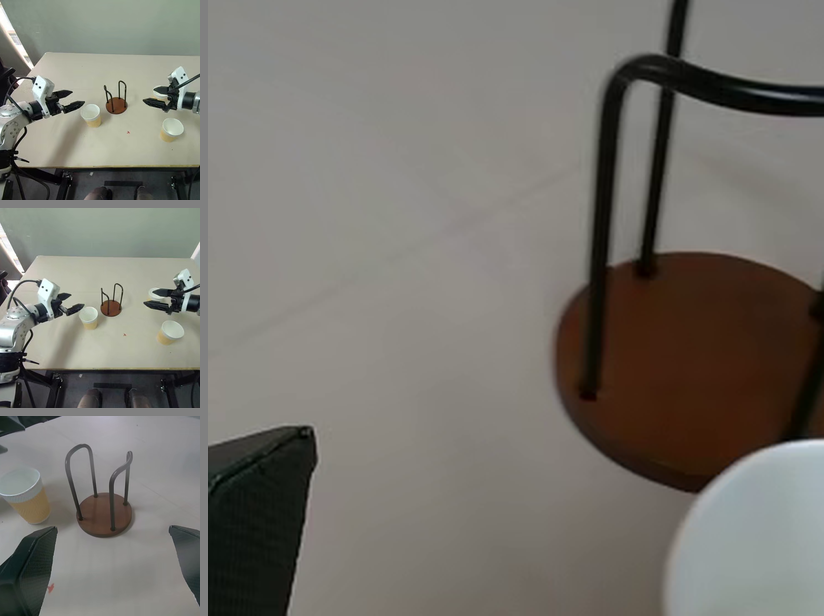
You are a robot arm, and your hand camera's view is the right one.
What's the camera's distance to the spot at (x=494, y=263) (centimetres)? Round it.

34 centimetres

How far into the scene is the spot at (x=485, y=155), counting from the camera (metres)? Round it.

0.40 metres

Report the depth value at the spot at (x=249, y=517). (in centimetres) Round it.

8 centimetres

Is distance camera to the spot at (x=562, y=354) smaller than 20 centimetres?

no

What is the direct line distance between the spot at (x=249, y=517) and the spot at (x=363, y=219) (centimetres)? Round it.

29 centimetres

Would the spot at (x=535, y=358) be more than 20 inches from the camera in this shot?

no

